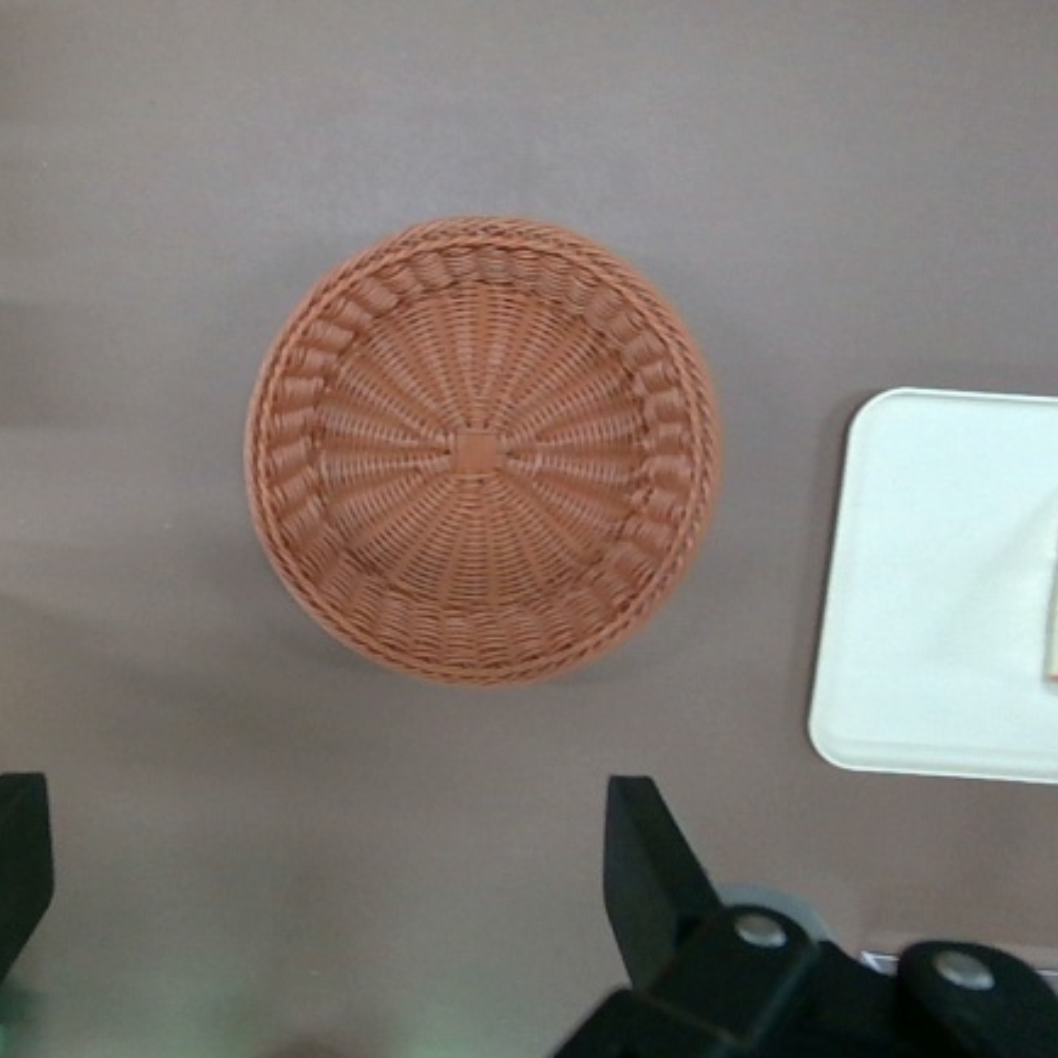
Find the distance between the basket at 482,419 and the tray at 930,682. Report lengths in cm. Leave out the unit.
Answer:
36.1
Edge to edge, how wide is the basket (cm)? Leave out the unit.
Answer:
29.2
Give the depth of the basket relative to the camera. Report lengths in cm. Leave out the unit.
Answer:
62.8
